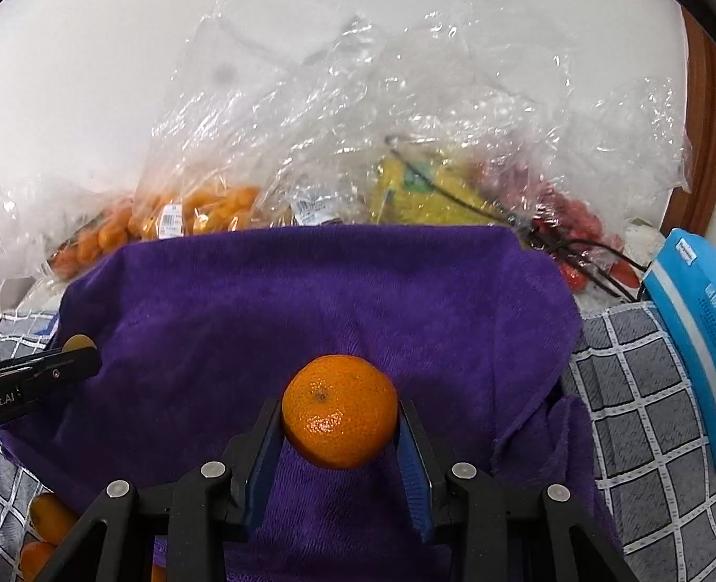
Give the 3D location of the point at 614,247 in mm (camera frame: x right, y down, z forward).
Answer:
(211, -43, 206)

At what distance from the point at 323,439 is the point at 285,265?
0.504 feet

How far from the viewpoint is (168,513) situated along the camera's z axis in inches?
2.07

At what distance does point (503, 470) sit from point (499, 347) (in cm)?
6.7

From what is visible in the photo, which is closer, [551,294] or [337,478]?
[337,478]

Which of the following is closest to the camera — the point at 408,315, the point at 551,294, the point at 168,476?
the point at 168,476

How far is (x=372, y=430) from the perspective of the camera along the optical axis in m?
0.093

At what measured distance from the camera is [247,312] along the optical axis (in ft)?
0.676

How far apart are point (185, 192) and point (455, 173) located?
0.829ft

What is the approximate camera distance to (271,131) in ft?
0.875

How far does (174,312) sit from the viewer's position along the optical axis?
0.215m

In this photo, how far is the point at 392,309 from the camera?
0.196 m

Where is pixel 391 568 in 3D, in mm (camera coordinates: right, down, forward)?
(15, 103, 89)

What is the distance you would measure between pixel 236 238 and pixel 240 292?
0.135 feet

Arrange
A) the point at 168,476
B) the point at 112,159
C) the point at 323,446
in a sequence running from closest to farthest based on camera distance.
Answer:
the point at 323,446
the point at 168,476
the point at 112,159

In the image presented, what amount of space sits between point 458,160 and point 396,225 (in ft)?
0.227

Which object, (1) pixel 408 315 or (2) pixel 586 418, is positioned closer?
(2) pixel 586 418

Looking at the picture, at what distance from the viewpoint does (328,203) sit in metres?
0.245

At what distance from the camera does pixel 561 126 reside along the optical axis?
0.844ft

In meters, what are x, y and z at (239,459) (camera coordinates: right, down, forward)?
(-0.031, 0.044, 0.073)

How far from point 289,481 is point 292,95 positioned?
29.6 centimetres

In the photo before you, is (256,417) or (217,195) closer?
(256,417)

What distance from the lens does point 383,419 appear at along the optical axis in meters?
0.096
